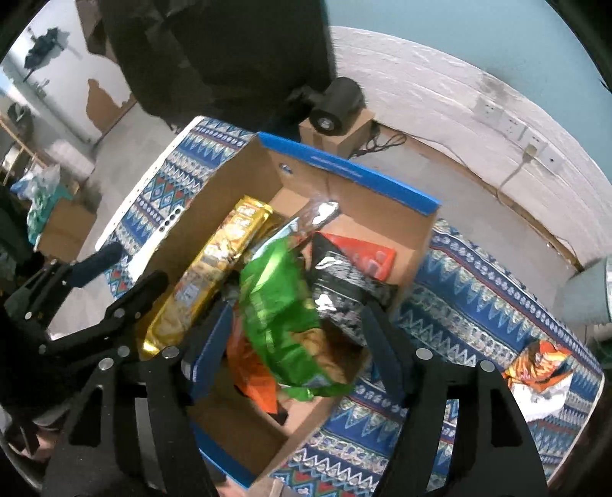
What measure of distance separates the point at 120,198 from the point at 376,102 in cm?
134.5

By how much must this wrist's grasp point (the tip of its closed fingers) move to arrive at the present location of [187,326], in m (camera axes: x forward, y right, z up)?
(0.080, -0.110, -0.041)

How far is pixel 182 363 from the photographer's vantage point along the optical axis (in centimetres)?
6.8

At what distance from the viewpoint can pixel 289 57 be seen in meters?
0.490

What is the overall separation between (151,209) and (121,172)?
119.1cm

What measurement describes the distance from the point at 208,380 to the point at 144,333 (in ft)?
0.677

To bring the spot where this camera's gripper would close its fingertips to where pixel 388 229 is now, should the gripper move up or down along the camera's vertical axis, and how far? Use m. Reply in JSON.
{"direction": "up", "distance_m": 0.059}

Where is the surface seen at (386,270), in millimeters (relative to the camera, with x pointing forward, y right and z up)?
(244, 98, -23)

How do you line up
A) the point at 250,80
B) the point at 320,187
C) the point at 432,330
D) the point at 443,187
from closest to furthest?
the point at 432,330, the point at 320,187, the point at 250,80, the point at 443,187

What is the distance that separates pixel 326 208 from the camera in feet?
0.938

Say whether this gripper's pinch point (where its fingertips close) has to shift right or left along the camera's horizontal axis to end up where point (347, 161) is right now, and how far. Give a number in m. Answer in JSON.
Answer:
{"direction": "right", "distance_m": 0.046}

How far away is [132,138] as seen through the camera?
125.1cm

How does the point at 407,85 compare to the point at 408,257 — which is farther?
the point at 407,85

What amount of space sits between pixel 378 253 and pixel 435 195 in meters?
0.586

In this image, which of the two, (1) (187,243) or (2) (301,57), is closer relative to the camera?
(1) (187,243)

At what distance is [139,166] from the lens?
1095mm

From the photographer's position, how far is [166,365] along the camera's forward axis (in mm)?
65

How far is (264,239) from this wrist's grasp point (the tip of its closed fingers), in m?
0.150

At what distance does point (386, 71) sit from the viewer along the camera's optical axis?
21.14 inches

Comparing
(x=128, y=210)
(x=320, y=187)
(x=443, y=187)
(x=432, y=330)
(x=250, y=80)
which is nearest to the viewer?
(x=432, y=330)

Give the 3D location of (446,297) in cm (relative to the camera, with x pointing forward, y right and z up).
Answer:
(23.2, 17.4, -5.6)

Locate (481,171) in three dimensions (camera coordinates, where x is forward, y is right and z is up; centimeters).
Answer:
(59.4, 63.4, 26.6)

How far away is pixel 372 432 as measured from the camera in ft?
0.650

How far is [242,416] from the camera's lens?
215 mm

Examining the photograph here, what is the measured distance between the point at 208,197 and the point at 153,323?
15.2 cm

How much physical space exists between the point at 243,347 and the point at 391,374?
5.70 inches

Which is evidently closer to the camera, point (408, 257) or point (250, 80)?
point (408, 257)
